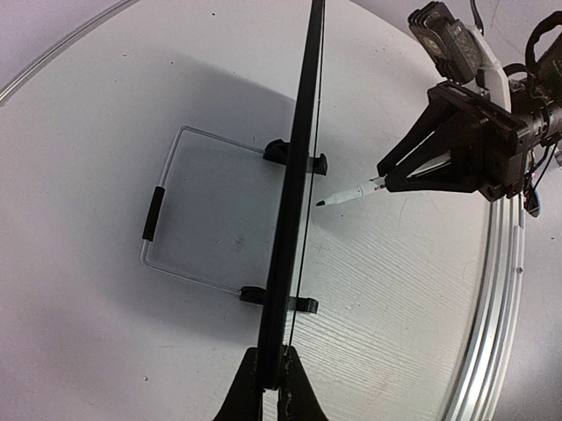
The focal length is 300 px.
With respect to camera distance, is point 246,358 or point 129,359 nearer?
point 246,358

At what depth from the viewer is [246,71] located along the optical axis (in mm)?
382

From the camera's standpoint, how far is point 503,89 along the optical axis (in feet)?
0.50

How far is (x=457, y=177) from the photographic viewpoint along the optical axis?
0.659ft

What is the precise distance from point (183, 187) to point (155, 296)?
0.11 metres

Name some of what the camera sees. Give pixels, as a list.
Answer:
- marker (351,191)
- wire stand (154,214)

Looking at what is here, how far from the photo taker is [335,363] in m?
0.27

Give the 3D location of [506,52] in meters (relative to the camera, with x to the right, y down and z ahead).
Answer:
(0.531, -0.349, 0.477)

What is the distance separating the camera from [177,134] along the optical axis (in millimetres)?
320

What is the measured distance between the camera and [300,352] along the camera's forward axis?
10.43 inches

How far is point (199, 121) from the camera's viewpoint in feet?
1.09

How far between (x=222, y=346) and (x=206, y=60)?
356 mm

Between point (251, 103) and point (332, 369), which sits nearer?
point (332, 369)

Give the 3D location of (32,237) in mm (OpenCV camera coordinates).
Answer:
(-249, 33, 238)

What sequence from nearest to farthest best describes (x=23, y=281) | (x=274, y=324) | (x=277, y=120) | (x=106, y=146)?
(x=274, y=324) < (x=23, y=281) < (x=106, y=146) < (x=277, y=120)

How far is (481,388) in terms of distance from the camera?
10.95 inches

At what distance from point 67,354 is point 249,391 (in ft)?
0.83

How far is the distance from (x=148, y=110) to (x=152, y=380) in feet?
0.96
